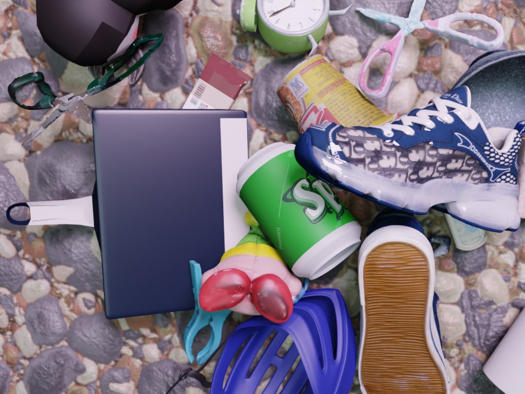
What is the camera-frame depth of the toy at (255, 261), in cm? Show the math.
Edge pixels: (260, 228), (202, 309)
Physical span parallel to the image plane ~ 11.0 cm
Span in the image = sqrt((260 - 202)**2 + (309 - 228)**2) = 100 px
Focal length ~ 530 px
Depth = focal length * physical span / span in the image = 530 * 11.0 / 100 = 58.3 cm
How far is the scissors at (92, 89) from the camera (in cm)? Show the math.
Edge pixels: (9, 95), (163, 37)
Physical span parallel to the image plane ~ 19.1 cm
Span in the image = sqrt((163 - 9)**2 + (95 - 37)**2) = 165 px
Depth = focal length * physical span / span in the image = 530 * 19.1 / 165 = 61.4 cm
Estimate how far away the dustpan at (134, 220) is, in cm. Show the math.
Edge pixels: (6, 210), (246, 210)
Physical span parallel to the image plane ~ 28.6 cm
Span in the image = 246 - 6 = 240 px
Depth = focal length * physical span / span in the image = 530 * 28.6 / 240 = 63.2 cm
